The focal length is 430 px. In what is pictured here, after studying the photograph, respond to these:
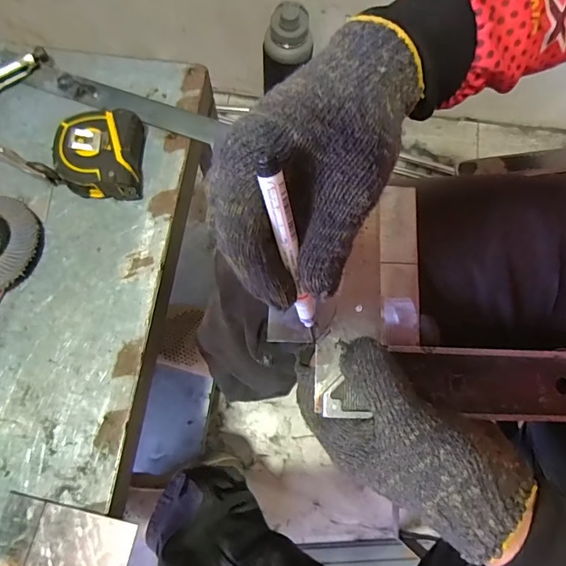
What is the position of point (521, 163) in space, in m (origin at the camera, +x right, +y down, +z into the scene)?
(0.199, -0.100, 0.358)

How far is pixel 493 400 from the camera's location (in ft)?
0.934

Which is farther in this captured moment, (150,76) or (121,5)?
(121,5)

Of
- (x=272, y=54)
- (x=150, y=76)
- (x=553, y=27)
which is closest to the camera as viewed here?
(x=553, y=27)

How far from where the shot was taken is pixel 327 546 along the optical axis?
792 mm

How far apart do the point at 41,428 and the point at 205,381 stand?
399 millimetres

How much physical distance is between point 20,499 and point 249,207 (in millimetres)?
289

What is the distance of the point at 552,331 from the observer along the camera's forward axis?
319 millimetres

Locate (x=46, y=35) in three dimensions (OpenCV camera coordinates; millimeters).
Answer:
(-492, -516, 897)

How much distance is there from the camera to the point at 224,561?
48.4cm

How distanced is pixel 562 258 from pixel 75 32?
982 millimetres

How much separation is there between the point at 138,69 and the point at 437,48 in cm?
30.7

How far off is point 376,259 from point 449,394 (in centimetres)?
10.0

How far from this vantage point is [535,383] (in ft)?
0.946

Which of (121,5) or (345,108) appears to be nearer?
(345,108)

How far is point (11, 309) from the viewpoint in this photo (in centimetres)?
35.6

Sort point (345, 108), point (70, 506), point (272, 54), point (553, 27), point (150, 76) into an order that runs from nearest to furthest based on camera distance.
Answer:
1. point (345, 108)
2. point (553, 27)
3. point (70, 506)
4. point (150, 76)
5. point (272, 54)

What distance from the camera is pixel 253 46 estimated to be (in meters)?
0.911

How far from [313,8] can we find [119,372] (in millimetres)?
767

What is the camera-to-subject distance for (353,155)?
0.664 feet

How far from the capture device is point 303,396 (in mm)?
283

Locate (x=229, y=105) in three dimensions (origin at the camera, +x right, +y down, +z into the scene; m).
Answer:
(-0.129, -0.425, 1.030)

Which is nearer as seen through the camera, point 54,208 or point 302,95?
point 302,95
